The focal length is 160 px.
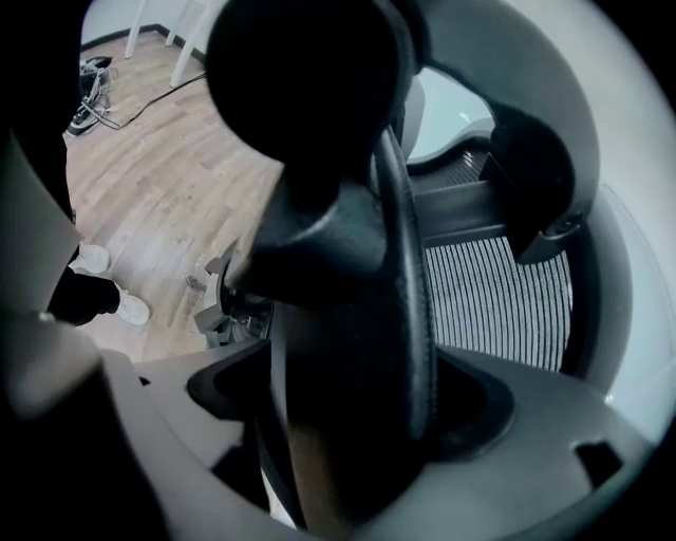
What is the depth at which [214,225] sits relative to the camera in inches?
31.87
